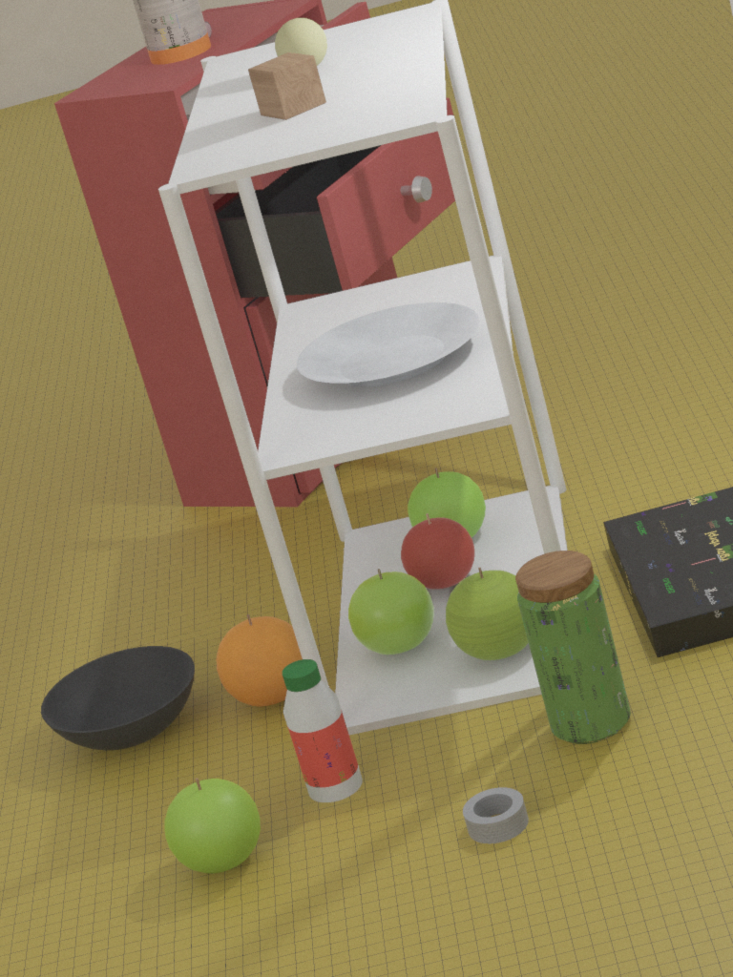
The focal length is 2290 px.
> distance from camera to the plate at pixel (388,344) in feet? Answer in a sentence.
I'd estimate 6.8 feet.
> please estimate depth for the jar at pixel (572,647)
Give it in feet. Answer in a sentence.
The depth is 6.1 feet.
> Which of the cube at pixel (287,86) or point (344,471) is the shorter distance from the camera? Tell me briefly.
The cube at pixel (287,86), by the look of it.
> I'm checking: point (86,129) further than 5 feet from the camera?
yes
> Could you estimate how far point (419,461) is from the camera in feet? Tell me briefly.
8.2 feet.
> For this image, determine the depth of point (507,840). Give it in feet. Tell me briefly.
Estimated at 5.9 feet.
